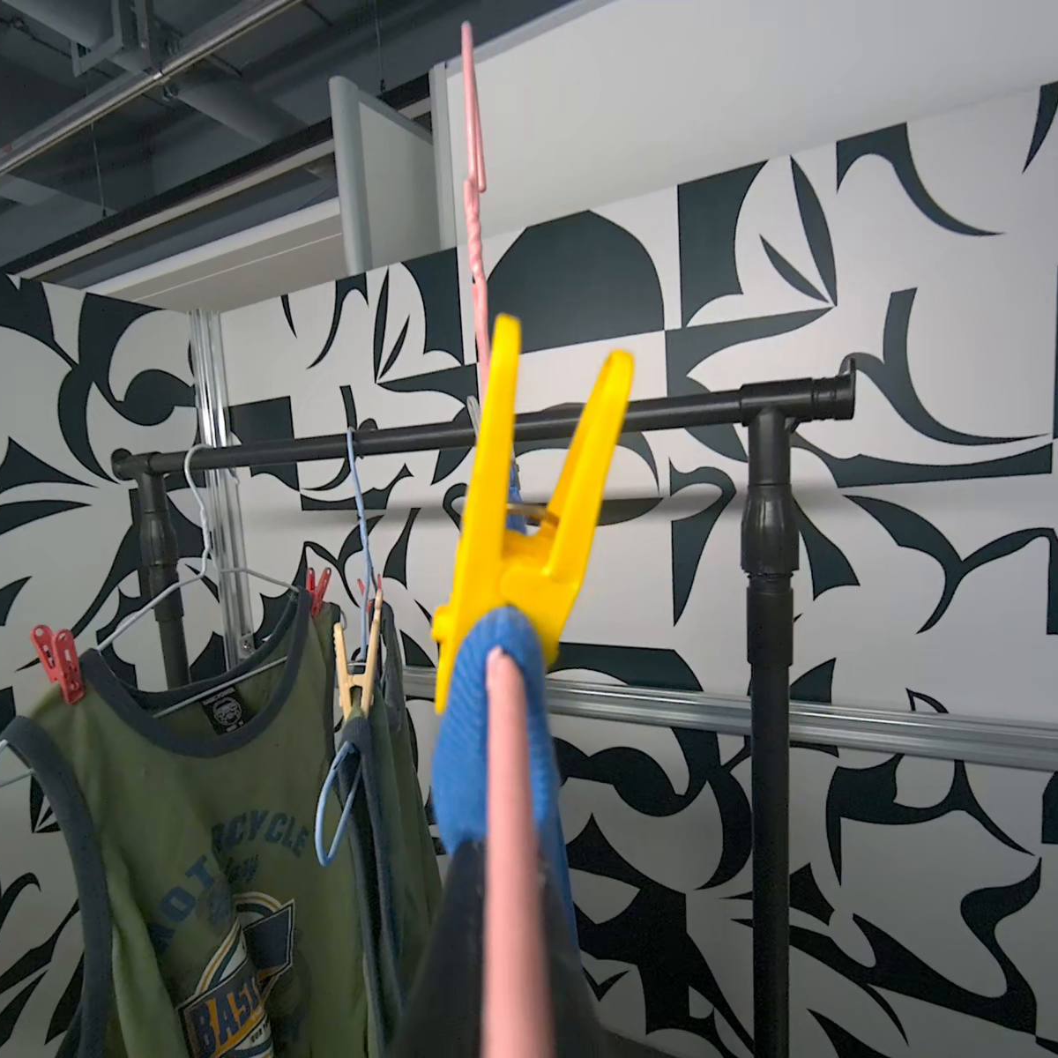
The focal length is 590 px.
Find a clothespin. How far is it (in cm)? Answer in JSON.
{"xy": [55, 648], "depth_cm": 40.8}
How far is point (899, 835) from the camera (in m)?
0.605
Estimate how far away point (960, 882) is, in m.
0.585
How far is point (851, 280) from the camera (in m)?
0.555
